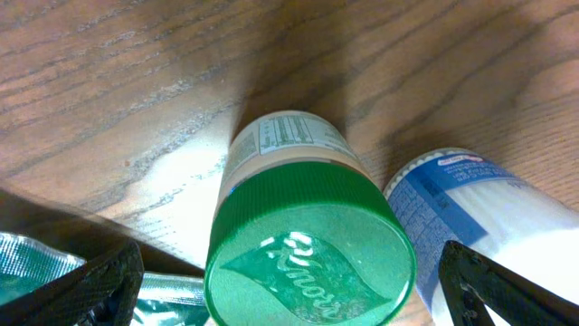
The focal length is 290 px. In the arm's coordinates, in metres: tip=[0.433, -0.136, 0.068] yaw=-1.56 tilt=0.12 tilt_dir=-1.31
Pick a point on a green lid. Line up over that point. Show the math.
Green lid: pixel (312, 261)
Spot straight below the gripper: (286, 269)
Gap right in the picture ≈ 0.007 m
Gap up in the picture ≈ 0.008 m
Picture right, in the arm's axes = (cos(yaw), sin(yaw)) = (cos(-1.56), sin(-1.56)) = (0.011, -1.000)
Picture up, in the arm's axes = (-sin(yaw), cos(yaw)) = (1.000, 0.011)
Move = gap right × picture right + gap up × picture up = 0.007 × (0.011, -1.000) + 0.008 × (1.000, 0.011) = (0.008, -0.007) m
Target = tip + move = (0.433, -0.136) + (0.008, -0.007) = (0.441, -0.143) m
Length of the move = √(0.008² + (-0.007)²) = 0.011 m
Already lined up (within 0.02 m)? 0.011 < 0.02, so yes
